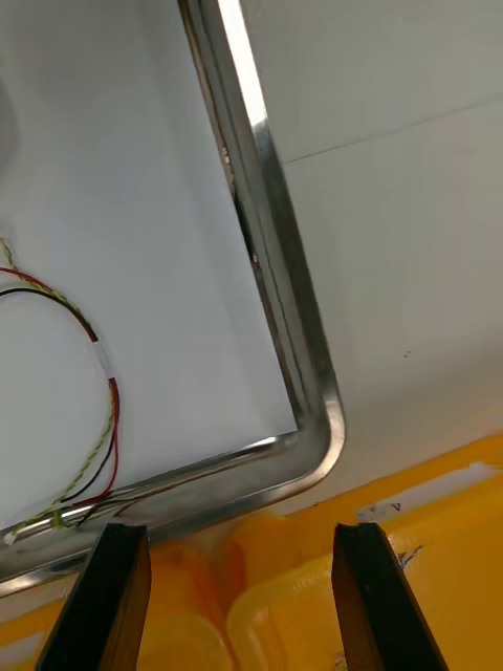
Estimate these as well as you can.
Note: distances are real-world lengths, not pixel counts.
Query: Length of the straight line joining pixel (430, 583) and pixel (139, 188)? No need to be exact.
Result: That's roughly 350mm.
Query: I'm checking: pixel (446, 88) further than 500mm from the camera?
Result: no
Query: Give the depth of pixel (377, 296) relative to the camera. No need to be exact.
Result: 269mm.
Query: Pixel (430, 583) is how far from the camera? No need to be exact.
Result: Maybe 314mm.
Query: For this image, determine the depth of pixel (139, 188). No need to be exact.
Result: Roughly 233mm from the viewpoint.
